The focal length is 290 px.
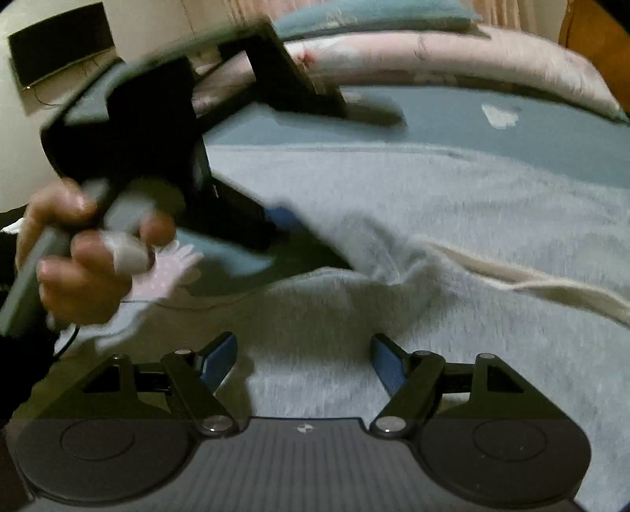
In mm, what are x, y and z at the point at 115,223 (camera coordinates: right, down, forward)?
(-85, -20, 110)

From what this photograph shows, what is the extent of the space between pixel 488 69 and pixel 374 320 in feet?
2.458

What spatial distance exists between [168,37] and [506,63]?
2.410 m

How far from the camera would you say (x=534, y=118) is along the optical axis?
0.358m

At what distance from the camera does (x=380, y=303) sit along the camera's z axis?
0.161 m

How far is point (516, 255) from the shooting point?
0.159 m

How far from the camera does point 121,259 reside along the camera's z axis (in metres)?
0.104

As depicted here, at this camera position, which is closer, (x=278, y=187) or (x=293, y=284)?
(x=293, y=284)

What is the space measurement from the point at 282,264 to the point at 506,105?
58.1cm

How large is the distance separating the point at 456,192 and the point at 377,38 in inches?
25.81

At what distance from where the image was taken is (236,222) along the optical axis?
177 mm

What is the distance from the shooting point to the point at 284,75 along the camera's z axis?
0.097 meters

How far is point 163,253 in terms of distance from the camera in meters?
0.282

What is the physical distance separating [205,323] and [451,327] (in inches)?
6.14

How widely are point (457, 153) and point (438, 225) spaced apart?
0.460ft

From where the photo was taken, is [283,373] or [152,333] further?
[152,333]

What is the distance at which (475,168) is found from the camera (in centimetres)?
25.1

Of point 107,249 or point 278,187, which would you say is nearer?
point 107,249

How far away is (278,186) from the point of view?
0.317m

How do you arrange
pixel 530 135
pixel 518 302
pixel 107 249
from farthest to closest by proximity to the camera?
pixel 530 135 > pixel 518 302 > pixel 107 249

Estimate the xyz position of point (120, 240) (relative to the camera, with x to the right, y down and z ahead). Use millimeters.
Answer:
(-78, -12, 105)

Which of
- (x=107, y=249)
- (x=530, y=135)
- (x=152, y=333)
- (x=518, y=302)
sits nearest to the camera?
(x=107, y=249)

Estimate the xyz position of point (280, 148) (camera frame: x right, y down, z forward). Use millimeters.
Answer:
(-37, -178, 406)
